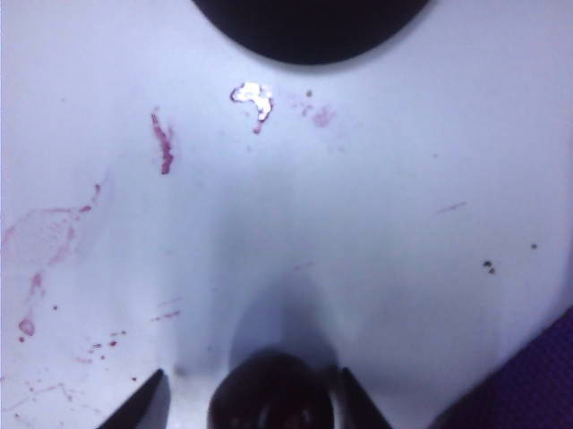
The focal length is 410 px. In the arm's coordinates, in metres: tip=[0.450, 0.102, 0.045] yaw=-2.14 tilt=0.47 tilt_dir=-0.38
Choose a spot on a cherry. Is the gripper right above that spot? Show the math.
Cherry: at (269, 393)
Spot straight below the gripper: (253, 371)
Error right in the image: about 0.004 m
Error up in the image: about -0.001 m
Image right, in the arm's axes = (cos(yaw), sin(yaw)) = (cos(-2.14), sin(-2.14)) = (-0.539, -0.842)
Image up, in the arm's axes = (-sin(yaw), cos(yaw)) = (0.842, -0.539)
Move = error right * image right + error up * image up = 0.004 * (-0.539, -0.842) + (-0.001) * (0.842, -0.539) = (-0.003, -0.003) m
Goal = tip + move = (0.450, 0.102) + (-0.003, -0.003) = (0.447, 0.099) m
Distance to move = sqrt((-0.003)^2 + (-0.003)^2) = 0.004 m
Lined up (within 0.02 m)? 0.004 < 0.02, so yes
